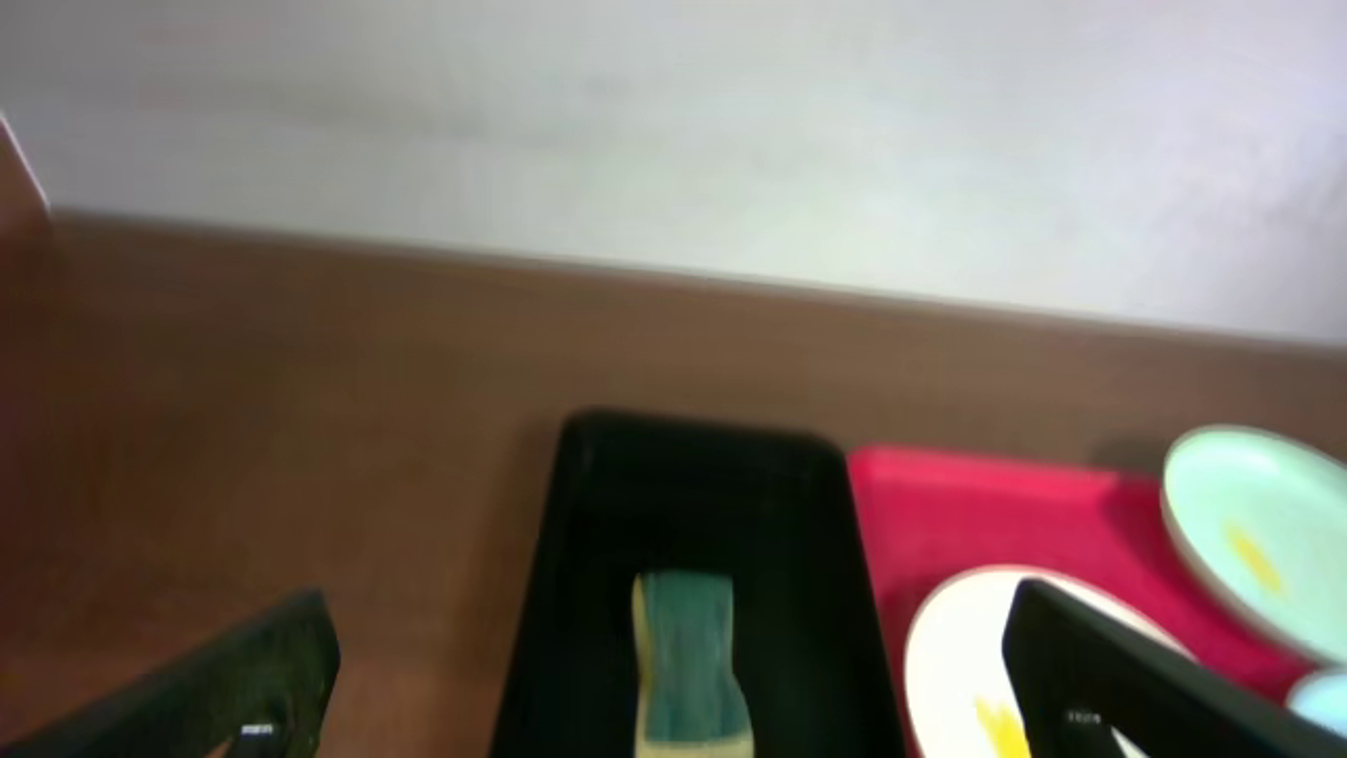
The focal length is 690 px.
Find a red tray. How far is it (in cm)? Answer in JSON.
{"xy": [960, 512], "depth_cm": 47.9}
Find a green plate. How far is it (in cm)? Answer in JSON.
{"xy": [1255, 487], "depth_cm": 50.8}
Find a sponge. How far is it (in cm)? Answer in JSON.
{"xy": [695, 708], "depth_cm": 32.0}
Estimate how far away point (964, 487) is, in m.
0.497
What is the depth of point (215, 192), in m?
0.629
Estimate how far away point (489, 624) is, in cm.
37.4
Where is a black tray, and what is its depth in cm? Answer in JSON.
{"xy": [680, 495], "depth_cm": 45.6}
